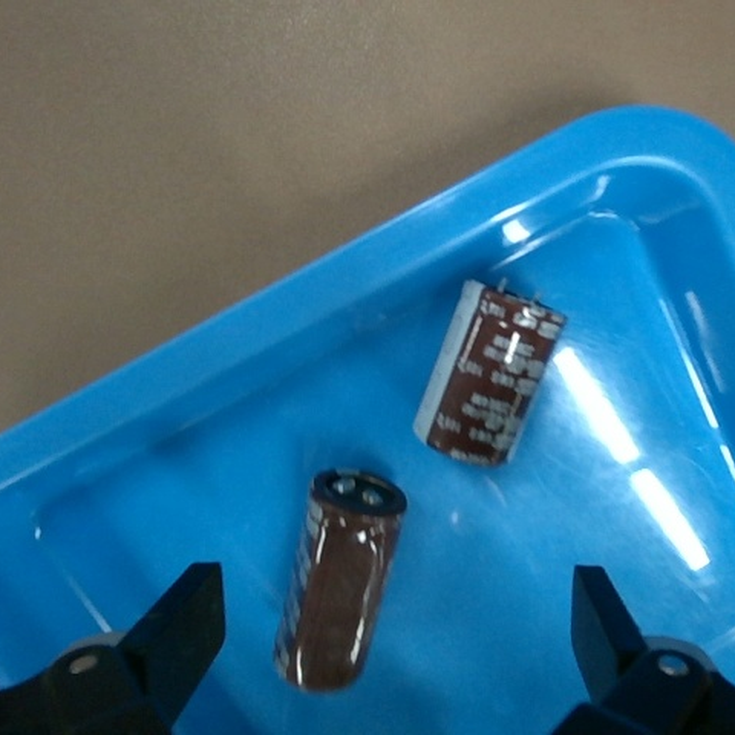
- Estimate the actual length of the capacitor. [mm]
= 65
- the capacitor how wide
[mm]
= 27
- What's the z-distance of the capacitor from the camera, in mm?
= 165
